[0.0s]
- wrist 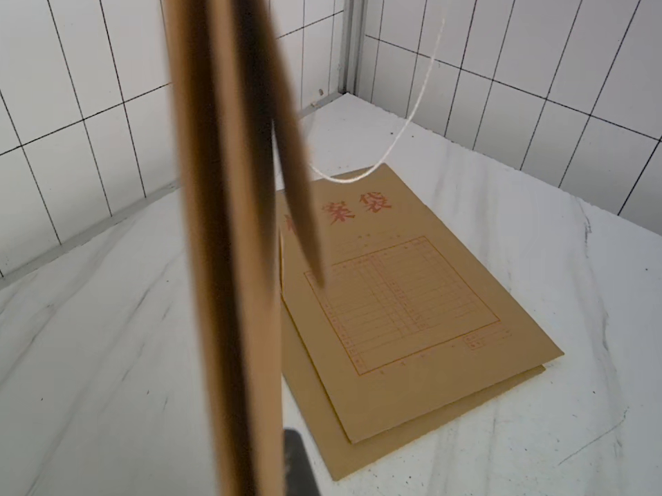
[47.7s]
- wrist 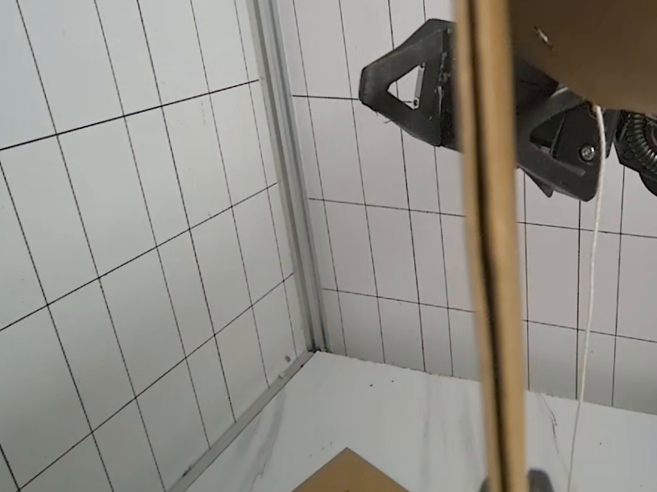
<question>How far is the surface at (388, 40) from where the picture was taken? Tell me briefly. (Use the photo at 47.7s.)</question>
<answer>30.1in.</answer>
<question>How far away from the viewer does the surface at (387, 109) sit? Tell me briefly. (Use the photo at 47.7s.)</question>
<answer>Close to 10.9in.</answer>
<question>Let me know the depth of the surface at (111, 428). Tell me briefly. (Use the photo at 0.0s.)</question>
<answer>Somewhere near 16.2in.</answer>
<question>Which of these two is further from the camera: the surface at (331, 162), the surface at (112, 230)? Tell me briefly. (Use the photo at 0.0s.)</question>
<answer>the surface at (331, 162)</answer>
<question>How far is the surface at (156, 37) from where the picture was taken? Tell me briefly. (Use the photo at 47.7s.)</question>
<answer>29.0in, roughly.</answer>
